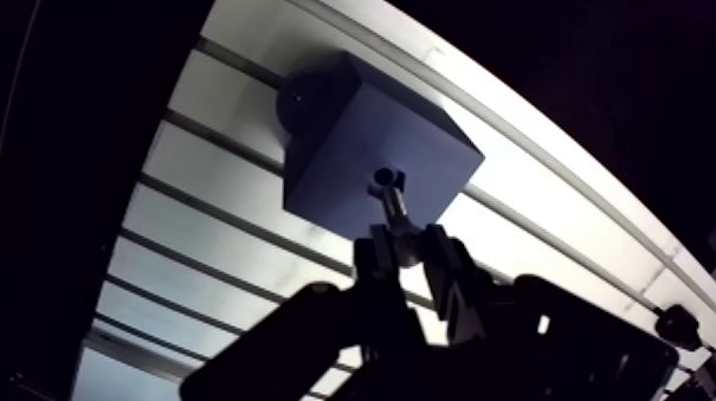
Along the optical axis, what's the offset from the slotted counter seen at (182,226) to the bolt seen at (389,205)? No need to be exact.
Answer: Around -0.11m
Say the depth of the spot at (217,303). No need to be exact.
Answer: Around 0.34m
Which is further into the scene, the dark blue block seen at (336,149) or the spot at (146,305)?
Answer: The spot at (146,305)
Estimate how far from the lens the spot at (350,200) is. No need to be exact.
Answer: Around 0.22m
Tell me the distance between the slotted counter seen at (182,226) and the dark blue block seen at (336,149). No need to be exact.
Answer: Around 0.15m
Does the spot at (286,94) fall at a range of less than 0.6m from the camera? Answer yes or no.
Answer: Yes
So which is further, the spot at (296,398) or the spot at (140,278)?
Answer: The spot at (140,278)
